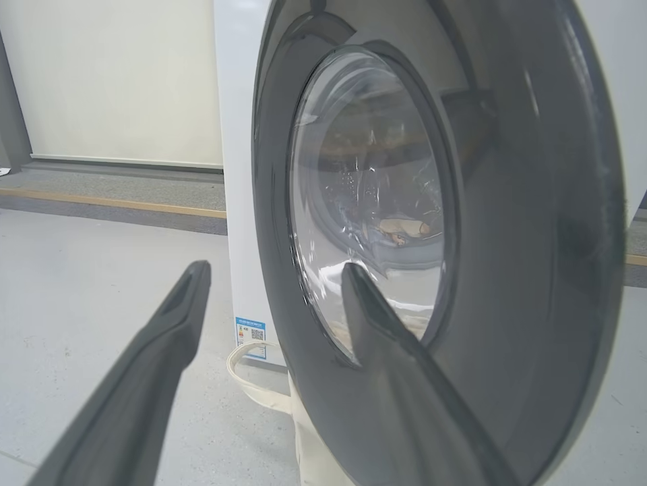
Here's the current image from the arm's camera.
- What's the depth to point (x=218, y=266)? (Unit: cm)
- about 110.0 centimetres
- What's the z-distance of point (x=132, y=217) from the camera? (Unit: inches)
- about 53.5 inches
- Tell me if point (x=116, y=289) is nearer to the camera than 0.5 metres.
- no
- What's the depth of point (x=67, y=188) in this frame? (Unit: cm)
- about 142.0 centimetres
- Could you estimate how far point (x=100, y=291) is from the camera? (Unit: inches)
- about 37.1 inches
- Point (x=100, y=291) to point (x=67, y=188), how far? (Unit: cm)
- about 82.0 centimetres
